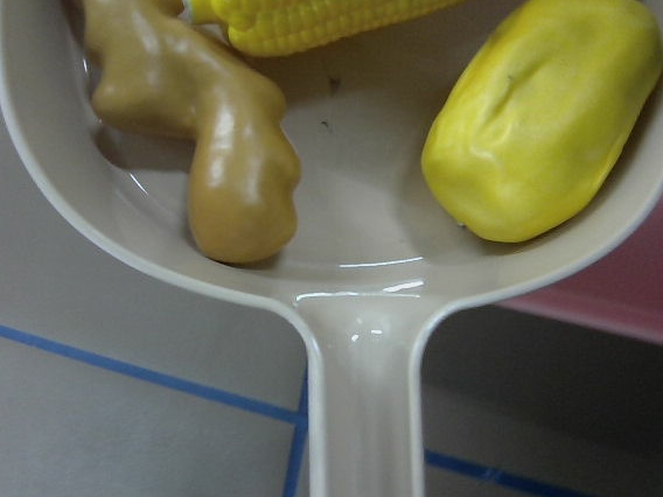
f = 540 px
What distance separates the spot at pixel (x=515, y=266) from the camera? I need it in m.
0.178 m
Distance of the spot at pixel (x=584, y=260) from the lens? I need it in m.
0.165 m
Find the real distance, not the image one, between the spot at pixel (x=515, y=266) and the spot at pixel (x=459, y=408). I need it in m.
0.212 m
What's the distance from my viewpoint to the spot at pixel (x=353, y=5)? I need it in m.
0.189 m
Is the camera more than 0.092 m away from the spot at pixel (x=416, y=249)?
yes
Out of the spot at pixel (x=257, y=34) and the spot at pixel (x=459, y=408), which is closer in?
the spot at pixel (x=257, y=34)
How far back from the lens is the spot at pixel (x=14, y=350)? I need it in m.
0.443 m
